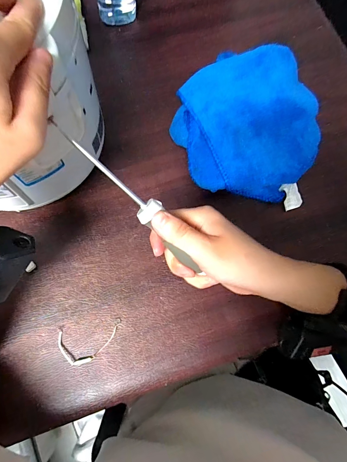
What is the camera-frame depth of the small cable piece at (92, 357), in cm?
31.3
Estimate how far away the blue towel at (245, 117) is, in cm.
35.9
